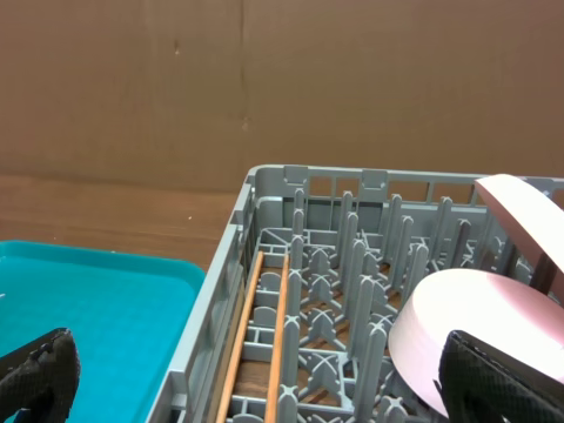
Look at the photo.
Question: Say how much deeper pixel x=275, y=326 sits than pixel x=315, y=402. Round it.
Answer: roughly 5 cm

Question: How long would a straight line from pixel x=519, y=196 to pixel x=67, y=138 be? Round it.
Answer: roughly 68 cm

Question: Taking pixel x=347, y=22 as the reference, how far behind it is pixel x=67, y=138 in depth? Round it.
Answer: roughly 13 cm

Question: What's the distance to pixel x=519, y=196 from the camera position? Round it.
Answer: roughly 25 cm

Question: Distance from pixel x=347, y=22 to pixel x=163, y=288? Round it.
Answer: roughly 42 cm

Question: What's the distance from my viewpoint to pixel x=369, y=257? Round it.
Answer: roughly 42 cm

